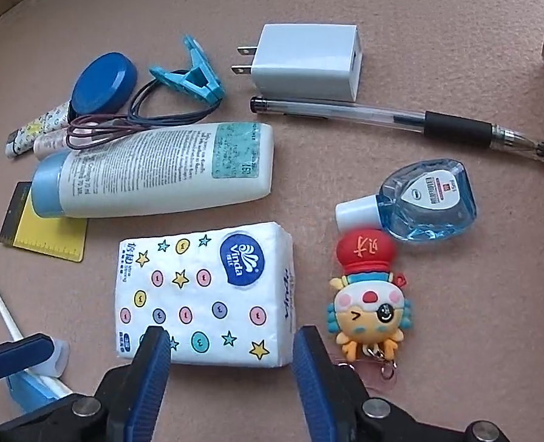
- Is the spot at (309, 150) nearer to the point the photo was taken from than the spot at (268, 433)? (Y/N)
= N
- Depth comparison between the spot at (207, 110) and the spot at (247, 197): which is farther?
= spot at (207, 110)
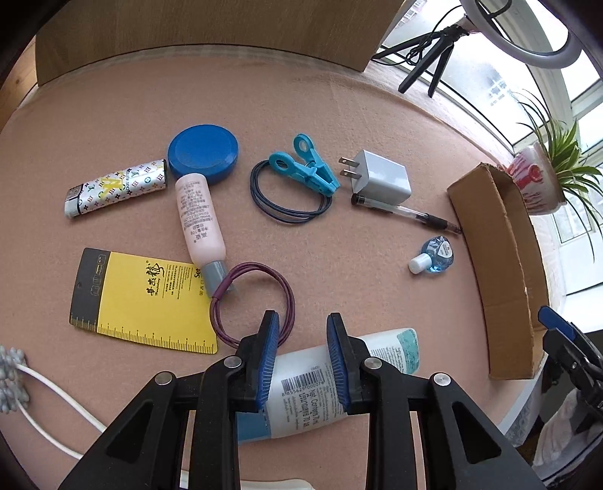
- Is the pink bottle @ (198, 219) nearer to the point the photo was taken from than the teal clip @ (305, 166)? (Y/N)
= Y
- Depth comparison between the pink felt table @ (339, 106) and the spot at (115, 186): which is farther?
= pink felt table @ (339, 106)
